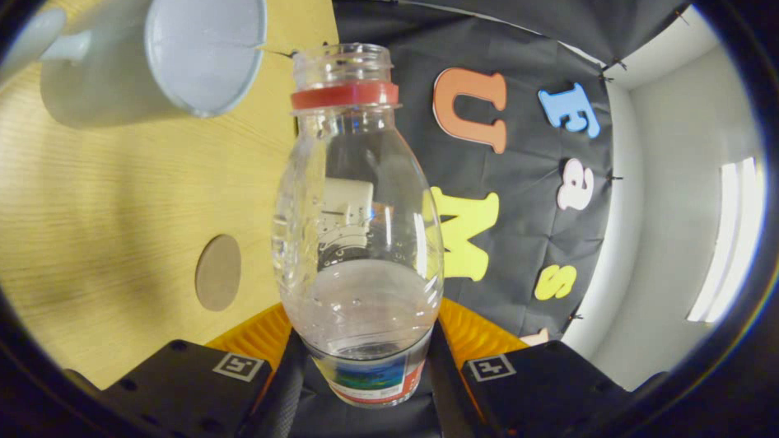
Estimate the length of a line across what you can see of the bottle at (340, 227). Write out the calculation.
Actual size ≈ 5.7 cm
Edge pixels: (273, 233), (438, 219)
Apparent size = √((438 − 273)² + (233 − 219)²) = 166 px
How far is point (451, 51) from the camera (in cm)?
82.2
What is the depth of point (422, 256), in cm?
8.6
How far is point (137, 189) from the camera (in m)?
0.187
